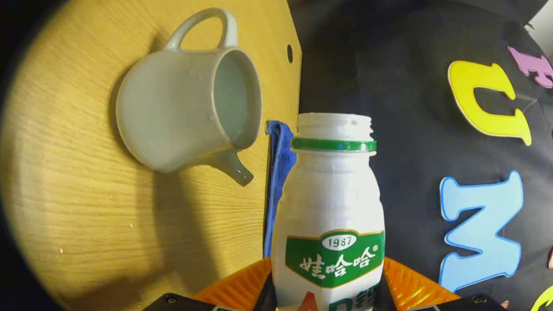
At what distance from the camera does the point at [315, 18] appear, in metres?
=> Depth: 0.541 metres.
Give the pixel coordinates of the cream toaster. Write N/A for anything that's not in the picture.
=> N/A
